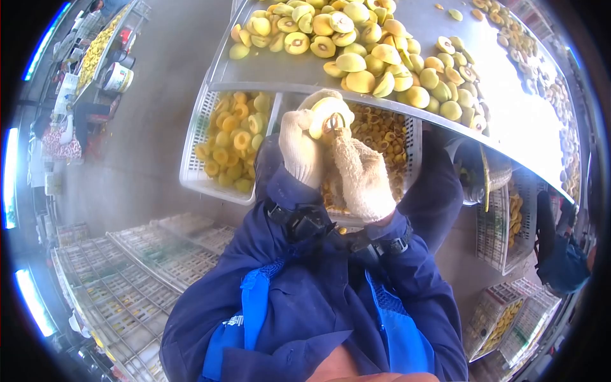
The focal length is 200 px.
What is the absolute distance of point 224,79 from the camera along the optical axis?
49.5 centimetres

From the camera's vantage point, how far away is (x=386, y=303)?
241 mm

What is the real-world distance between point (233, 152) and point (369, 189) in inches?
24.47

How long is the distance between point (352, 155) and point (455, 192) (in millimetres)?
355

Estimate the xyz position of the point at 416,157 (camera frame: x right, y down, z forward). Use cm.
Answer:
(36.1, -9.7, 55.3)

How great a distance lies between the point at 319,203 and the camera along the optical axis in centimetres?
32.6

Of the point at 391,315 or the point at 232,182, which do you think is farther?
the point at 232,182

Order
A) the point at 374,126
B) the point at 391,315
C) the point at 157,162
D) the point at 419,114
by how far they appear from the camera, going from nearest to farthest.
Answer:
the point at 391,315
the point at 419,114
the point at 374,126
the point at 157,162

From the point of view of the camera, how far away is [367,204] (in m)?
0.254

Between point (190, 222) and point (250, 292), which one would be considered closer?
point (250, 292)

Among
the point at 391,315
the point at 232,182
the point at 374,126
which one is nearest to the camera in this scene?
the point at 391,315

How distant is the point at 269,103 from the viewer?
2.234ft

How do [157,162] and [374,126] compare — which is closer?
[374,126]

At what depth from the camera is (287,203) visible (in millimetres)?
296

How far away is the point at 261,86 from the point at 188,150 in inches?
17.28

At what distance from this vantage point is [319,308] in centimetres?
22.9

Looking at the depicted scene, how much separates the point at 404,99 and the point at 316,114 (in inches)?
11.96

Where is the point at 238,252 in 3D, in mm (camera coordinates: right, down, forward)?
(-118, 115, 324)

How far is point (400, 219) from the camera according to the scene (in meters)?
0.265

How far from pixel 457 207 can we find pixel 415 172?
0.643 feet

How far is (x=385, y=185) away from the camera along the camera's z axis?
10.55 inches

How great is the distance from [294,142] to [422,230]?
38.6cm

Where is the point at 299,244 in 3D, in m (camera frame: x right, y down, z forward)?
(-0.013, 0.135, 0.458)
